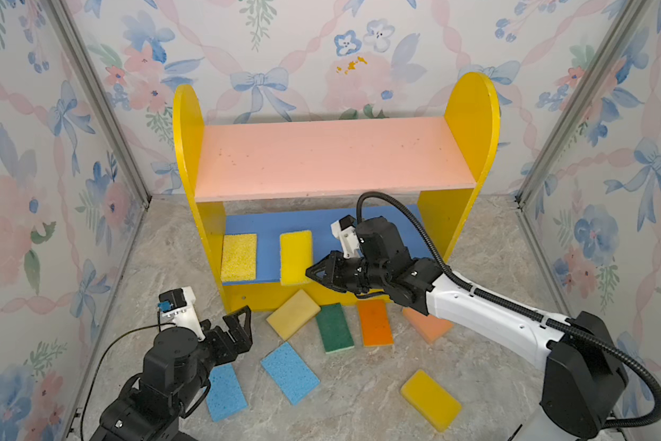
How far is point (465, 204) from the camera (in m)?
0.74
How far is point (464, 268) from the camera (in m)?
1.07
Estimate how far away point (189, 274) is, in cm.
105.6
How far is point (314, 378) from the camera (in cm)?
86.6
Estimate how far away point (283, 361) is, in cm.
88.6
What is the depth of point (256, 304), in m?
0.98
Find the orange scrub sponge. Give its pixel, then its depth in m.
(375, 318), 0.962 m
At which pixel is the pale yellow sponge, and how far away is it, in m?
(299, 309), 0.961 m
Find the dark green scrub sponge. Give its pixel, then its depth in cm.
(331, 322), 94.6 cm
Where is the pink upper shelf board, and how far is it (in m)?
(428, 163), 0.886 m
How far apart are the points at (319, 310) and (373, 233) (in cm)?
37.3
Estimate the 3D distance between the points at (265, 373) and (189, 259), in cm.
38.9
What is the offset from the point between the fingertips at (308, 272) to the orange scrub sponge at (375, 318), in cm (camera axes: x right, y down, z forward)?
16.1, 12.4, 14.8
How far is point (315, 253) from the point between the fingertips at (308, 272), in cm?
4.6
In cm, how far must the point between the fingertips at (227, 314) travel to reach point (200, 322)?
5.0
